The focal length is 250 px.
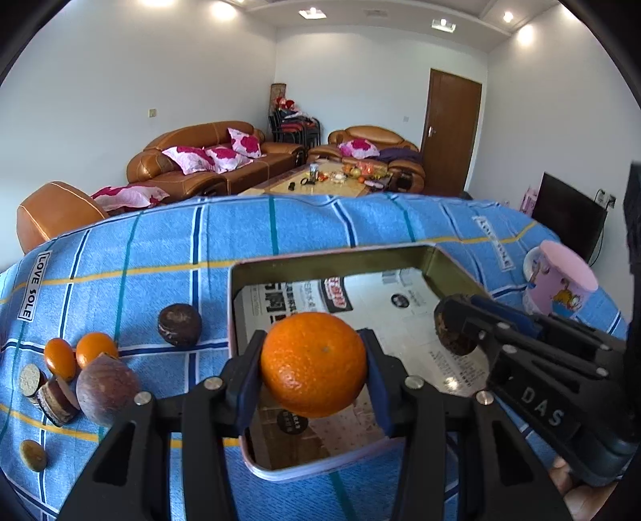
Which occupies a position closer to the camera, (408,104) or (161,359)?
(161,359)

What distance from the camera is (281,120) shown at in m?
3.21

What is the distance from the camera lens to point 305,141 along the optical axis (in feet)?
10.79

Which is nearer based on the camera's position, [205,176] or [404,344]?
[404,344]

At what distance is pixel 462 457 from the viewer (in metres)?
0.05

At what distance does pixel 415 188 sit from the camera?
2738mm

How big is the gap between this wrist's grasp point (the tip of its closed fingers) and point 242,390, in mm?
63

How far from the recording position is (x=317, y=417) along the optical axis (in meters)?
0.09

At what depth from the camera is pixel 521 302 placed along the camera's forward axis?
0.23 metres

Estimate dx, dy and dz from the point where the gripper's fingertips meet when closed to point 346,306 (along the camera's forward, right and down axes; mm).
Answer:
(83, 29, -6)

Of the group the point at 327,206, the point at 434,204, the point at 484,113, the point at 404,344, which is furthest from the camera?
the point at 484,113

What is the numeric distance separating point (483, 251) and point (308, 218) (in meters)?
0.23

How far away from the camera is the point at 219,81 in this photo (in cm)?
225.5

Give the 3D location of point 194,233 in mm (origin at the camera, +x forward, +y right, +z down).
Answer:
(223, -119, -40)

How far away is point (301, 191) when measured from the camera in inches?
55.85

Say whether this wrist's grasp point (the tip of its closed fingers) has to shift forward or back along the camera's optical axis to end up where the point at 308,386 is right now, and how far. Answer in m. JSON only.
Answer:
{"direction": "back", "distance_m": 0.049}

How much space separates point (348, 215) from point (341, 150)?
3.21 m

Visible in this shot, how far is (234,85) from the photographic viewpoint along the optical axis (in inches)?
99.68

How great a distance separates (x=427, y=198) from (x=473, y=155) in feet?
13.68

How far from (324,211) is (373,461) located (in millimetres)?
238

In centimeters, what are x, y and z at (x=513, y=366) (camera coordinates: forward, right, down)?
(6.1, 7.2, 3.3)

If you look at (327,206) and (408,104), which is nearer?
(327,206)

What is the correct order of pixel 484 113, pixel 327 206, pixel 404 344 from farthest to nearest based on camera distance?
pixel 484 113 > pixel 327 206 > pixel 404 344

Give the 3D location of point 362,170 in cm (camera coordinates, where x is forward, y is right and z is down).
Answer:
(174.7, 37.8, -79.6)

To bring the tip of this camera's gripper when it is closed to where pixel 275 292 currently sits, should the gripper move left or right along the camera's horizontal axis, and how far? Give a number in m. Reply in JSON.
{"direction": "left", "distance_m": 0.033}

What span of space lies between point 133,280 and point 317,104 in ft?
14.04

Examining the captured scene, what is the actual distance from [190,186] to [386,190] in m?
1.49
